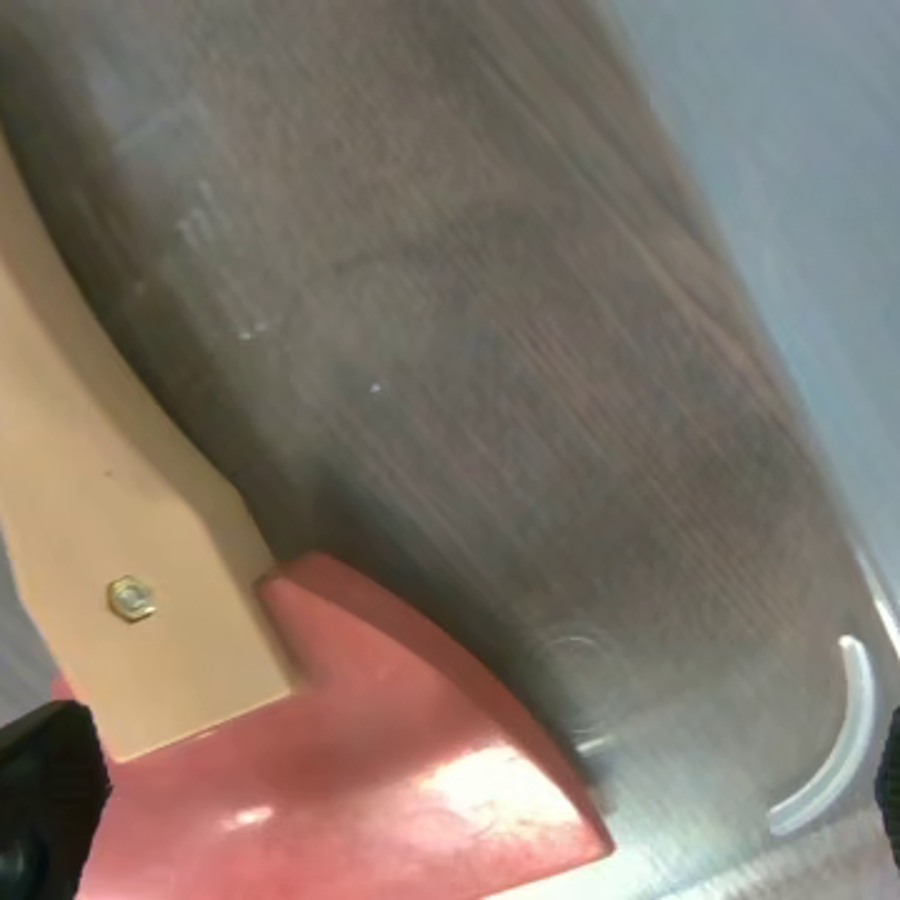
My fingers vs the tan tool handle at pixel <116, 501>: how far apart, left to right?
left 2.2 in
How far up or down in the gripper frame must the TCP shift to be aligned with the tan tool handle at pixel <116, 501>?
up 0.5 in
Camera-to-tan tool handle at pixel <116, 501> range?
roughly 4.8 in
